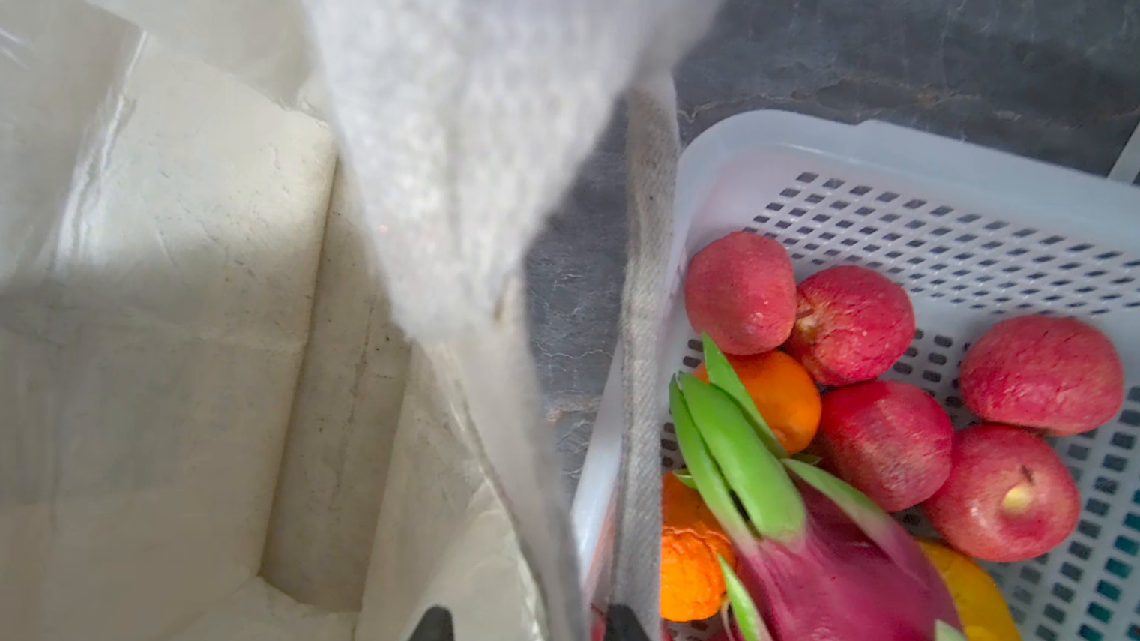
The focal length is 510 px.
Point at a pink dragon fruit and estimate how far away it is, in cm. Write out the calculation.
Pixel: (842, 606)
Edges: (730, 607), (888, 516)
Span in pixels = √((888 - 730)² + (607 - 516)²) = 182 px
True span ≈ 7.0 cm
Depth = focal length × true span / span in pixels = 510 × 7.0 / 182 = 19.6 cm
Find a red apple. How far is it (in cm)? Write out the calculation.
Pixel: (1001, 509)
Edges: (979, 557), (1035, 436)
Span in pixels = √((1035 - 979)² + (557 - 436)²) = 133 px
True span ≈ 5.9 cm
Depth = focal length × true span / span in pixels = 510 × 5.9 / 133 = 22.6 cm
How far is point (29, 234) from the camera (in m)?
0.207
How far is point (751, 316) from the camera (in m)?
0.234
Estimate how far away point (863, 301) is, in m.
0.232
